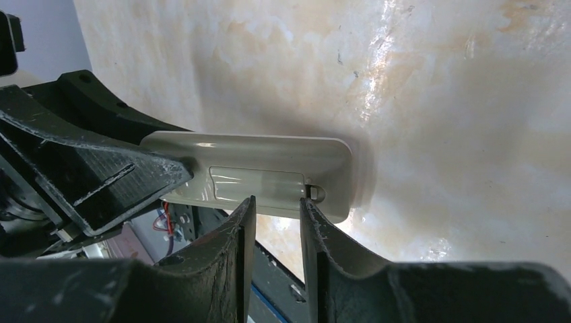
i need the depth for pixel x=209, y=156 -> approximately 16.6 cm
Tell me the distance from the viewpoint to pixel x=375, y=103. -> approximately 13.8 cm
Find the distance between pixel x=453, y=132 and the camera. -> approximately 11.7 cm
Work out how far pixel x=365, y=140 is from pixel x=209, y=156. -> approximately 8.7 cm
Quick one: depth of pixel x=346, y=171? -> approximately 14.6 cm
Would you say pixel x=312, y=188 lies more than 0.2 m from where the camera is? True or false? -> false
